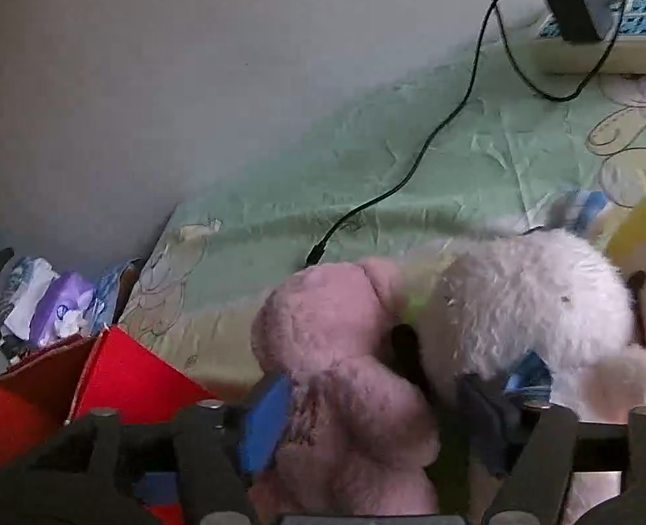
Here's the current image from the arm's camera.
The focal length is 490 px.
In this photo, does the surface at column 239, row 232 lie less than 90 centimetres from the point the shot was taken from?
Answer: Yes
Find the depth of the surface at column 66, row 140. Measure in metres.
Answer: 0.73 metres
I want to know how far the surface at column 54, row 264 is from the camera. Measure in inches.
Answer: 40 inches
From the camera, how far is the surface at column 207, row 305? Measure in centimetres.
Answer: 50 centimetres
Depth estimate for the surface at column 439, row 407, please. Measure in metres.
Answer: 0.17 metres
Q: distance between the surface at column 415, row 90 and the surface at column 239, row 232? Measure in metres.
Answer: 0.25 metres
